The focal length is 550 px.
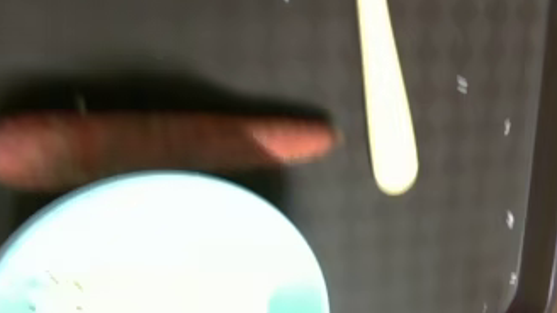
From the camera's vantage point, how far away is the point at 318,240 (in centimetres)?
24.9

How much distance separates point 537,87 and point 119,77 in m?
0.192

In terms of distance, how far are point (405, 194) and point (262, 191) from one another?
69 millimetres

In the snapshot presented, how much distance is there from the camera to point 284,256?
0.215 metres

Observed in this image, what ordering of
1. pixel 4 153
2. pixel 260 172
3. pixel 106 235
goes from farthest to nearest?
1. pixel 260 172
2. pixel 106 235
3. pixel 4 153

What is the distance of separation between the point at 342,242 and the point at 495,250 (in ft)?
0.288

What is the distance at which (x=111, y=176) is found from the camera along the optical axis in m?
0.198

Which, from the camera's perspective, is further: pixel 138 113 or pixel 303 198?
pixel 303 198

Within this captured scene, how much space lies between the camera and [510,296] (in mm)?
287

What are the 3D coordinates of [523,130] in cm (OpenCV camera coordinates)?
(12.2, -1.3, 26.7)

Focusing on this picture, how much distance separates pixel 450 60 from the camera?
249mm

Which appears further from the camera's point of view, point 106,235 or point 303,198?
point 303,198

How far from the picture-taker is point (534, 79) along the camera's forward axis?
26.3 centimetres

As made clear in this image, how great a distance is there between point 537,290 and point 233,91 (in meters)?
0.196

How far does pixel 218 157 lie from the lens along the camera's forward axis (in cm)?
21.1

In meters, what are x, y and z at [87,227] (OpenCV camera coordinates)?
(-0.070, 0.026, 0.207)

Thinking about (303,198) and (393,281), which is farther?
(393,281)

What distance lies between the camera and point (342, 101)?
23.9 cm

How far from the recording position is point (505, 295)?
28.7cm

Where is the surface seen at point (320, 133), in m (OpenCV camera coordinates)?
(0.017, -0.009, 0.227)

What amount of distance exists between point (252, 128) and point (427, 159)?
90 millimetres

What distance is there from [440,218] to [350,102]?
76mm

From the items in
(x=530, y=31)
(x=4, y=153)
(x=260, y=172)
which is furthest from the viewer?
(x=530, y=31)
